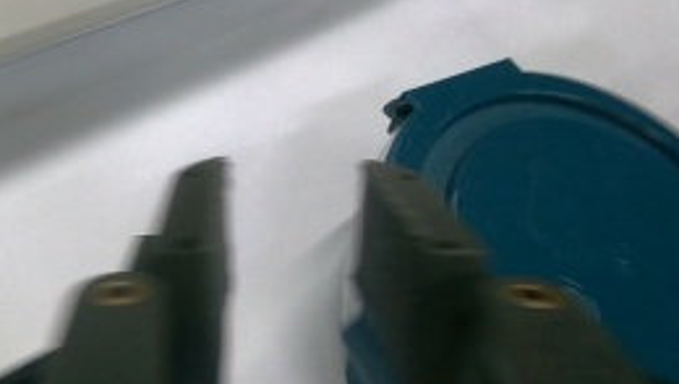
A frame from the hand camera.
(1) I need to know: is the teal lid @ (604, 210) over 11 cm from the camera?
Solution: Yes
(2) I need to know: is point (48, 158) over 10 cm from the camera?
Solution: Yes
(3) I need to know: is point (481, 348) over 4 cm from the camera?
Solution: Yes
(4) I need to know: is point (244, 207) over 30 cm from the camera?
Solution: No
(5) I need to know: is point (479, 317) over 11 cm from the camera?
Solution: No
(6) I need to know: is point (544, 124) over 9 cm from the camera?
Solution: Yes
